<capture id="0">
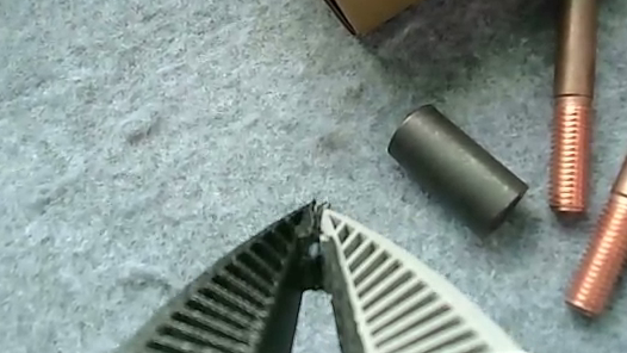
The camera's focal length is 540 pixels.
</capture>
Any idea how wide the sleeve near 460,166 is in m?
0.017 m
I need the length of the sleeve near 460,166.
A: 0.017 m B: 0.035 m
B
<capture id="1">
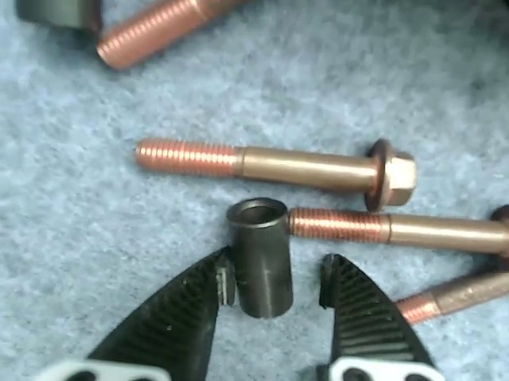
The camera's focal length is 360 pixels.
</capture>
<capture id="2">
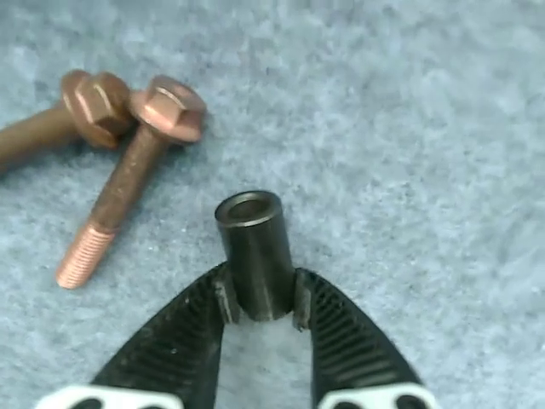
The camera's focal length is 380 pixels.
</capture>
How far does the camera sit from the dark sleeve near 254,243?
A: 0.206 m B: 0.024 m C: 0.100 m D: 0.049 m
C
